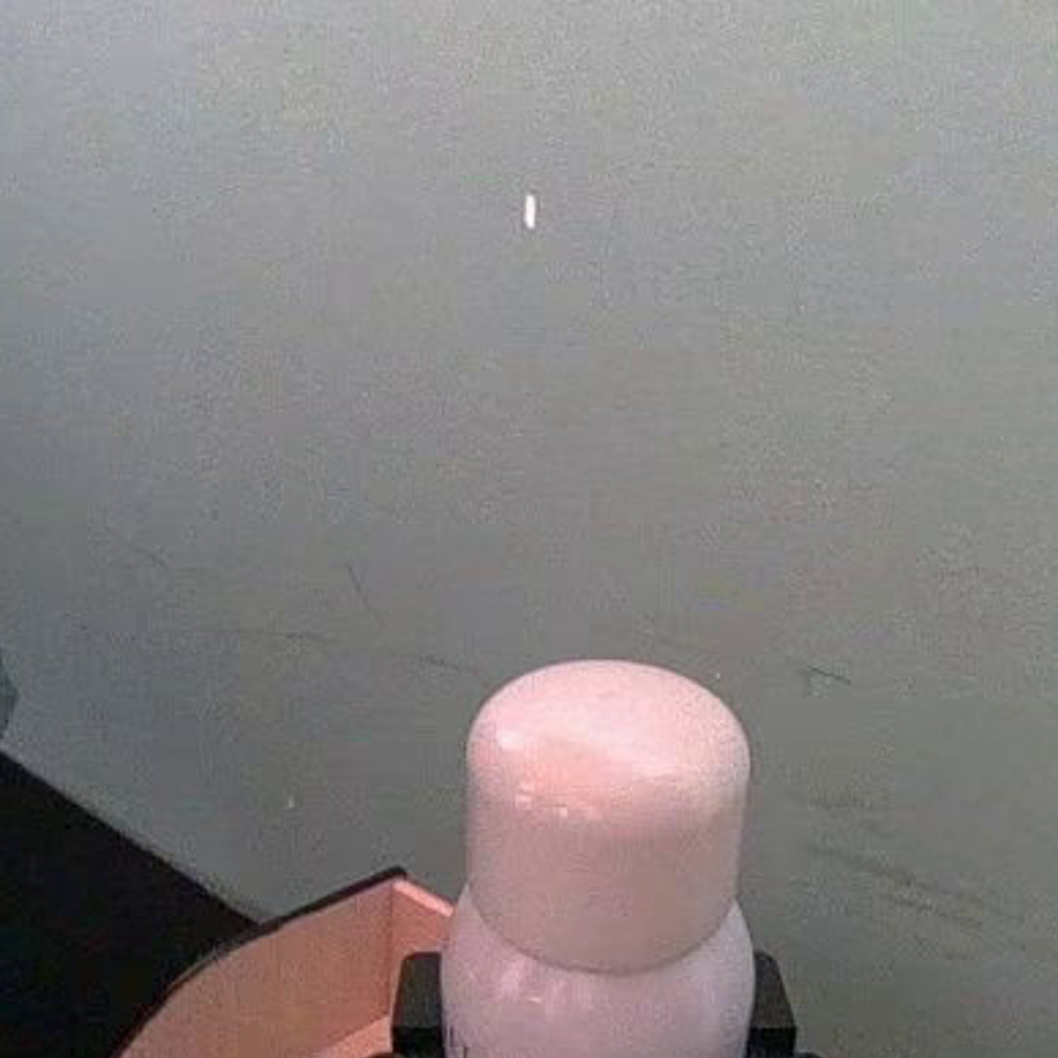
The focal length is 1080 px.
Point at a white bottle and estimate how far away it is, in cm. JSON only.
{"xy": [595, 961], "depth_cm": 12.3}
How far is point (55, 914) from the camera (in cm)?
58.3
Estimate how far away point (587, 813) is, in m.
0.12
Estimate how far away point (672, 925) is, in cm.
12.3
